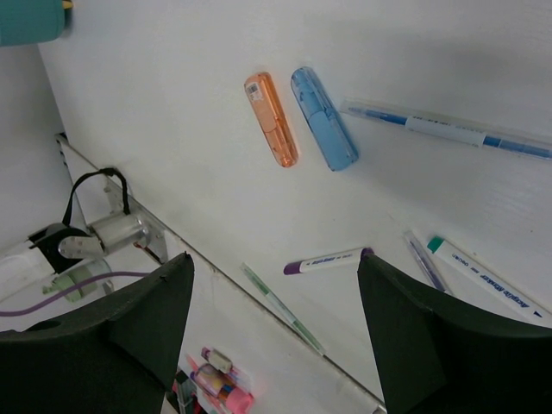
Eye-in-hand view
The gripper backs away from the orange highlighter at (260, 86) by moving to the right.
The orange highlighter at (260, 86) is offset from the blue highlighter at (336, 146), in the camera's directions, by 6.1cm to the left, 5.6cm up and 2.6cm forward.
